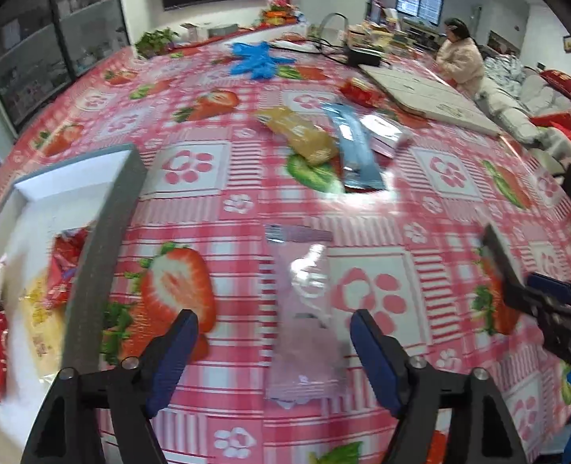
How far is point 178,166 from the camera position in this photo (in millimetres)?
189

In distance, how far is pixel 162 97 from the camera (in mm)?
286

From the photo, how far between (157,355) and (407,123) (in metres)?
0.323

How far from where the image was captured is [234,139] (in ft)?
0.696

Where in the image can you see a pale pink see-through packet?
(304, 328)

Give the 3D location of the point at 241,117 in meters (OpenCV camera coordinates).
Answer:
(-0.045, -0.122, 0.237)

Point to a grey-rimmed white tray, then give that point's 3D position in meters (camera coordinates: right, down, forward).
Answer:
[108, 237], at (-0.111, 0.001, 0.125)

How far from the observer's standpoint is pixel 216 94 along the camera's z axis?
273mm

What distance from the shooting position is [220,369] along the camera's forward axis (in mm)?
106

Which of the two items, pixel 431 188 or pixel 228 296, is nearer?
pixel 228 296

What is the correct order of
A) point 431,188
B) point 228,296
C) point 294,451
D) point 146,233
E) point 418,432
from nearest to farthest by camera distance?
point 418,432 → point 294,451 → point 228,296 → point 146,233 → point 431,188

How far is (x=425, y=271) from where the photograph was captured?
0.142 meters

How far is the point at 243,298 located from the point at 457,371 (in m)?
0.140

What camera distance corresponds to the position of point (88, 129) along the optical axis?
0.254m

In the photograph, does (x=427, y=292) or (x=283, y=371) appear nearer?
(x=283, y=371)

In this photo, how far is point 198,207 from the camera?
16.5cm

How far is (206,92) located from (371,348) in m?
0.334

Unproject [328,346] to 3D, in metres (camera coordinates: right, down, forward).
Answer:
(0.021, 0.052, 0.103)

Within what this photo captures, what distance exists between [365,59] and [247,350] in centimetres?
49.7
